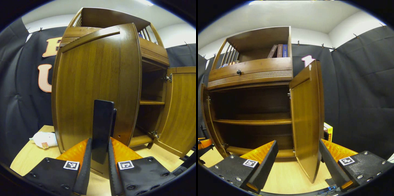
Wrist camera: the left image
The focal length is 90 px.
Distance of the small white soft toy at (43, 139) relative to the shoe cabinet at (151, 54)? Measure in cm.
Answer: Roughly 80.3 cm
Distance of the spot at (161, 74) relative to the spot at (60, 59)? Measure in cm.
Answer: Roughly 52.2 cm
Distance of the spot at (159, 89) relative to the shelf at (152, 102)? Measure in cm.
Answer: Roughly 13.7 cm
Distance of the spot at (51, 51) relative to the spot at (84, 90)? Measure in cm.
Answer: Roughly 86.5 cm
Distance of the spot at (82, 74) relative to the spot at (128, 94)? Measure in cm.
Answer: Roughly 12.9 cm
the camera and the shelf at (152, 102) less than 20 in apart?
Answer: Yes
